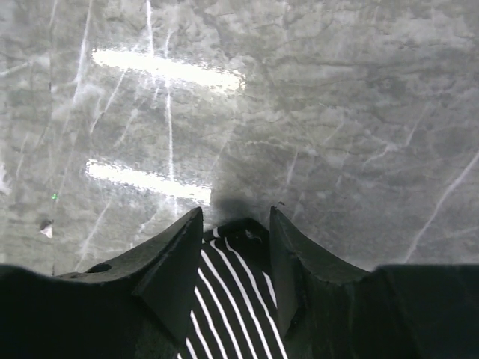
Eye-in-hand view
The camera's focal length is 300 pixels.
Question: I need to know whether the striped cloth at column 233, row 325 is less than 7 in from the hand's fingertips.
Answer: Yes

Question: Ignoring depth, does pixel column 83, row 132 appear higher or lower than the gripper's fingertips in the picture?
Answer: Higher

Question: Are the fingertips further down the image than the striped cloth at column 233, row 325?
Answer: No

